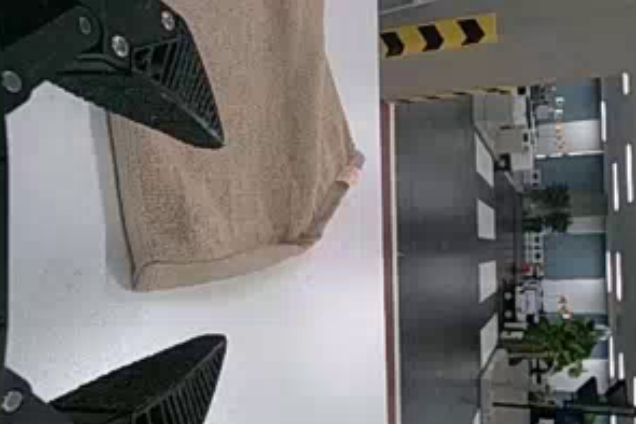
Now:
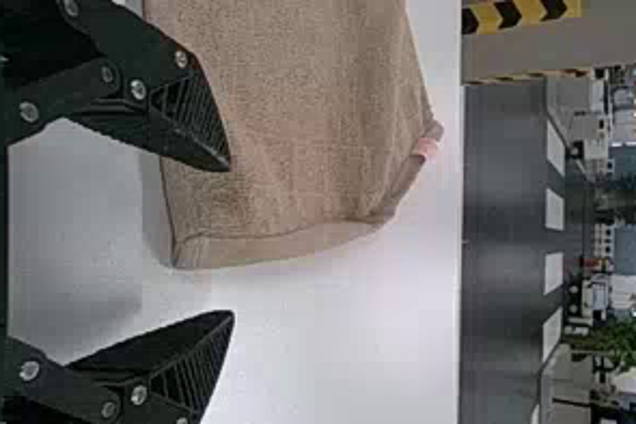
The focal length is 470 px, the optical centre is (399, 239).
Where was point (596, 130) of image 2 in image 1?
[521, 143]
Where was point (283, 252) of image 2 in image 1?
[225, 273]
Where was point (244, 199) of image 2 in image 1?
[191, 230]
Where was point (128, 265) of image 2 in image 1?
[94, 290]
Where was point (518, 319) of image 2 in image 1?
[457, 327]
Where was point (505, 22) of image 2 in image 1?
[429, 45]
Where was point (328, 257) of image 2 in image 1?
[265, 275]
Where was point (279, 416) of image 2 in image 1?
[225, 416]
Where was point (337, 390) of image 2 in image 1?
[276, 393]
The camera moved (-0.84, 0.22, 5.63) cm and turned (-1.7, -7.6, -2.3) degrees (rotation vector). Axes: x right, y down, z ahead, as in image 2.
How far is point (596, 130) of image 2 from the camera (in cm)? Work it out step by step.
Same point in image 1: (521, 143)
Lens distortion: small
With the camera's turn undone = (521, 143) rotated by (1.7, 7.6, 2.3) degrees = (596, 130)
Disparity in x = 596 − 596 = 0 px, too small to triangulate
Estimated depth ≈ 806.4 cm
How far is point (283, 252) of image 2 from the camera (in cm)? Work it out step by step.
Same point in image 1: (225, 273)
Lens distortion: small
With the camera's turn undone = (225, 273) rotated by (1.7, 7.6, 2.3) degrees = (292, 252)
Disparity in x = 292 − 283 = 9 px, too small to triangulate
Estimated depth ≈ 24.0 cm
